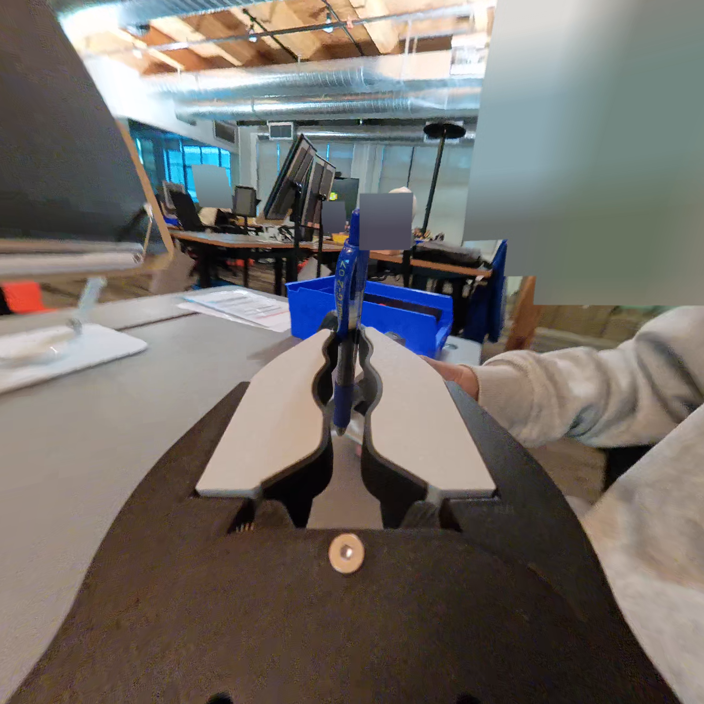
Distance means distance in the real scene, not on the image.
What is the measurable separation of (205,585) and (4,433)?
14.67 inches

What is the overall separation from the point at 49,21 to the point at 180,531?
649 mm

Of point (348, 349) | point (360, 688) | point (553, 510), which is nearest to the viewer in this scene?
point (360, 688)

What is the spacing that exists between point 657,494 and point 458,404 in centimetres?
26.1

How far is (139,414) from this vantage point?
318mm

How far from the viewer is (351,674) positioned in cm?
3.8

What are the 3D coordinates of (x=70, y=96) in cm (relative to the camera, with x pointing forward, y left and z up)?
(37.0, 35.3, 32.1)

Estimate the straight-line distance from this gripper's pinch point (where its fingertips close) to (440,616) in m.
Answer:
0.113

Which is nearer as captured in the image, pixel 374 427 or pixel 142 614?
pixel 142 614

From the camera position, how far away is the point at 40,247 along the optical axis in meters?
0.318

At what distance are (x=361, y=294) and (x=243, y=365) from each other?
1.226ft

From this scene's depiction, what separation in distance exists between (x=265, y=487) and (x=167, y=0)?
171.89 inches

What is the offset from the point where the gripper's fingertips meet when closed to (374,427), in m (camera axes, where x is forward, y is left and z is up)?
(-0.066, -0.007, -0.029)

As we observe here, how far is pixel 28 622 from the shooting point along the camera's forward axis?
15.5 centimetres

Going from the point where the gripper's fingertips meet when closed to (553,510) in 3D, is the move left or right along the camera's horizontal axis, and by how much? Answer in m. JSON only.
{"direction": "right", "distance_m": 0.042}

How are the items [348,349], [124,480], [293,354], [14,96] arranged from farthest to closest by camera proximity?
[14,96], [124,480], [348,349], [293,354]

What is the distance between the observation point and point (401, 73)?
388.5cm

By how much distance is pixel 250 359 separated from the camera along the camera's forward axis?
1.557ft

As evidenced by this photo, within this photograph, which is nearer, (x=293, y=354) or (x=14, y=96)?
(x=293, y=354)

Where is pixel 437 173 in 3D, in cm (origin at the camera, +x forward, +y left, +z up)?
(292.3, -84.4, 176.5)

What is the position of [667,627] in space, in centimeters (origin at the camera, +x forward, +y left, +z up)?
(16.4, -17.5, -15.3)

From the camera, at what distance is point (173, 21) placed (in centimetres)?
396.6

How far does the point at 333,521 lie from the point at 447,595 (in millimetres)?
212

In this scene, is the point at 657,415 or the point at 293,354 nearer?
the point at 293,354

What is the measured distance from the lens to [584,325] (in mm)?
3879

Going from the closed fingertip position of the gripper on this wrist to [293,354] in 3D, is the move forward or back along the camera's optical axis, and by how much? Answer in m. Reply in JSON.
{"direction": "back", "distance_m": 0.037}

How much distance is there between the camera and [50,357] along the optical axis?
387mm
